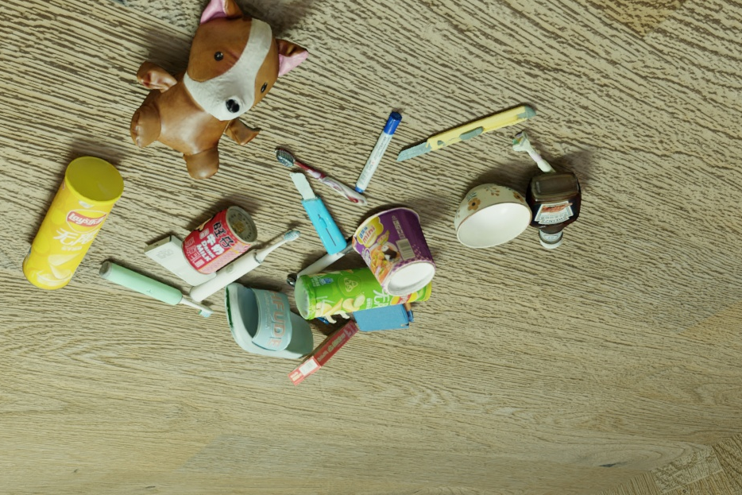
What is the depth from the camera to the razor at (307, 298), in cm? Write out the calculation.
Opposite edges: (309, 274), (309, 319)
Real size parallel to the image plane ≈ 7.7 cm
Size in pixels = 319 - 274 = 45 px
Focal length ≈ 730 px
Depth = focal length × real size / size in pixels = 730 × 7.7 / 45 = 124.9 cm
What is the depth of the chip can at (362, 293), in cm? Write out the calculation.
Opposite edges: (296, 306), (431, 284)
Real size parallel to the image plane ≈ 22.1 cm
Size in pixels = √((431 - 296)² + (306 - 284)²) = 137 px
Depth = focal length × real size / size in pixels = 730 × 22.1 / 137 = 117.8 cm
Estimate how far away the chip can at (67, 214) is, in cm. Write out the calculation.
Opposite edges: (104, 159), (39, 288)
Real size parallel to the image plane ≈ 18.7 cm
Size in pixels = √((104 - 39)² + (288 - 159)²) = 144 px
Depth = focal length × real size / size in pixels = 730 × 18.7 / 144 = 94.8 cm
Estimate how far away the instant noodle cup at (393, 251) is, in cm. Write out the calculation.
Opposite edges: (379, 212), (407, 295)
Real size parallel to the image plane ≈ 13.3 cm
Size in pixels = √((407 - 379)² + (295 - 212)²) = 88 px
Depth = focal length × real size / size in pixels = 730 × 13.3 / 88 = 110.3 cm
